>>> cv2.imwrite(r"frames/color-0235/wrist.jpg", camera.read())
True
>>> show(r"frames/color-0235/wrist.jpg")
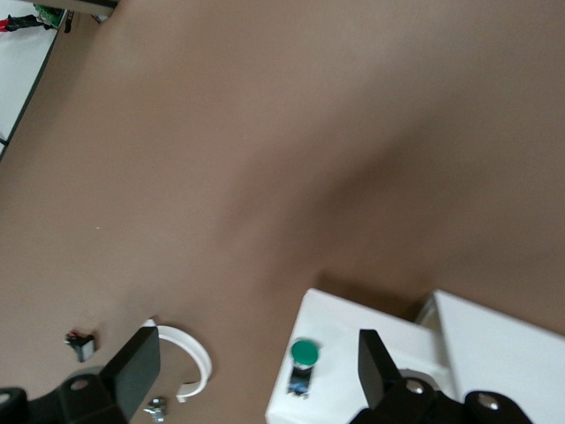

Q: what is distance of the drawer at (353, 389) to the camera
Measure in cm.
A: 53.1 centimeters
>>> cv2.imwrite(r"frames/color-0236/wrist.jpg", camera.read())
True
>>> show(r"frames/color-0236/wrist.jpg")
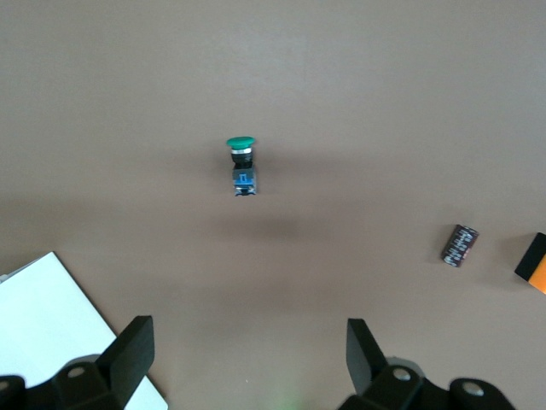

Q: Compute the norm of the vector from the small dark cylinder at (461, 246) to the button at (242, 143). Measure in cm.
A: 36.3 centimeters
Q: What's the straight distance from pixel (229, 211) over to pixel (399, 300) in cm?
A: 32.1 centimeters
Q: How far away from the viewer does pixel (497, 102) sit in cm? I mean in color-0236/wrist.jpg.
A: 46.0 centimeters
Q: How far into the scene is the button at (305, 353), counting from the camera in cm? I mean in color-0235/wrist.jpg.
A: 45.6 centimeters
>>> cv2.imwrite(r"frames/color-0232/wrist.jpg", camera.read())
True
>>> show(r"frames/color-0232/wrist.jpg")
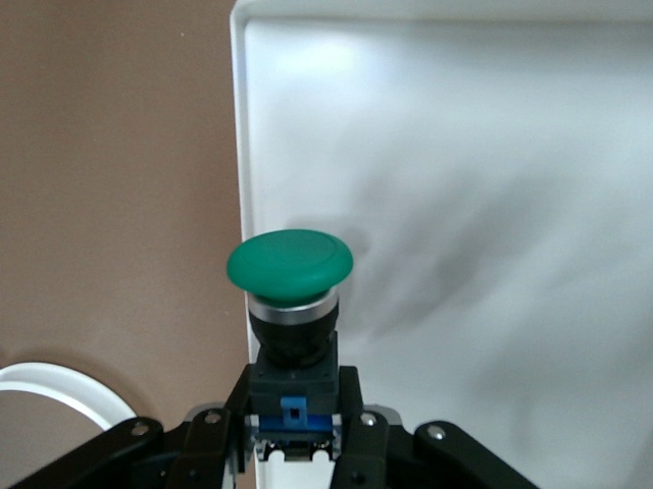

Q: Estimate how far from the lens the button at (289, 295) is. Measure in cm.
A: 11.0 centimeters
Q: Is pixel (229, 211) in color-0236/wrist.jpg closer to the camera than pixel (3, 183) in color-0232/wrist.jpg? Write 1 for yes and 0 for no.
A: 0
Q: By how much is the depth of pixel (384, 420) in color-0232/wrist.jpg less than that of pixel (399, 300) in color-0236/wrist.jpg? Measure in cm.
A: 43.7 centimeters
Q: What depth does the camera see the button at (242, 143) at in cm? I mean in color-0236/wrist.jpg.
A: 44.0 centimeters
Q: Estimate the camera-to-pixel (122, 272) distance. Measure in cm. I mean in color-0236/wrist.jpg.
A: 53.6 centimeters
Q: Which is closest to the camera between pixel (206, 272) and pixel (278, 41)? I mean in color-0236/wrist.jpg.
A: Pixel (278, 41)
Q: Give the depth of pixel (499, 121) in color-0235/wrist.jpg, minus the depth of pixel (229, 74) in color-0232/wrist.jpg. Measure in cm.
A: 15.7 centimeters
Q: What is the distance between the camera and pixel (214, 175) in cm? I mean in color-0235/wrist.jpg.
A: 49.1 centimeters
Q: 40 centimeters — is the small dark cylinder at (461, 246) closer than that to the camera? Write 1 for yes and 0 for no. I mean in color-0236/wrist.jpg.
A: 0
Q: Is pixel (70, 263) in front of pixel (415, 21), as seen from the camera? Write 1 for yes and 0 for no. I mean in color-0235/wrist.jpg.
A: 0
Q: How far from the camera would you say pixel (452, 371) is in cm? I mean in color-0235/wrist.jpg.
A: 34.5 centimeters
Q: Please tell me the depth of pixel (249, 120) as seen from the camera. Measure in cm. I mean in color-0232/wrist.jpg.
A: 21.3 centimeters
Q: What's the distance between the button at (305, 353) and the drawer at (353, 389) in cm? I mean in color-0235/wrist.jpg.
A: 14.0 centimeters
